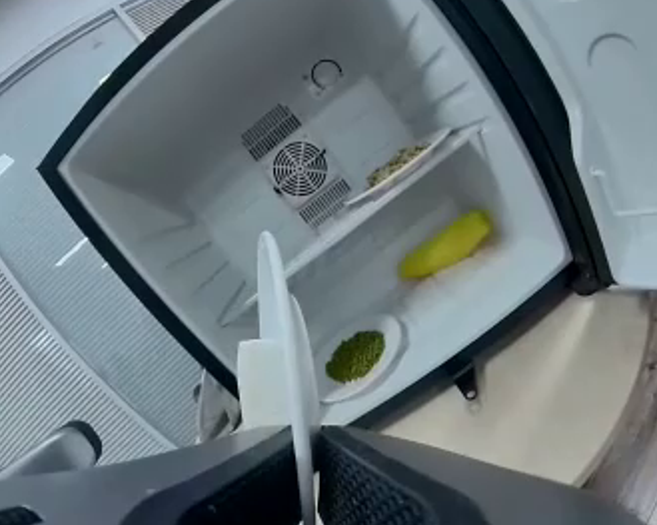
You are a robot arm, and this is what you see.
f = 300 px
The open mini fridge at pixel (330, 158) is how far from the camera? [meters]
0.450 m
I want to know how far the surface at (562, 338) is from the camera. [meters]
0.277 m
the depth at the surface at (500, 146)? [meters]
0.283 m
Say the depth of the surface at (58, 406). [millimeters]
948 mm
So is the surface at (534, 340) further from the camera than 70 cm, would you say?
No
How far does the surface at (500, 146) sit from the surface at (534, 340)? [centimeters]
21.5 cm
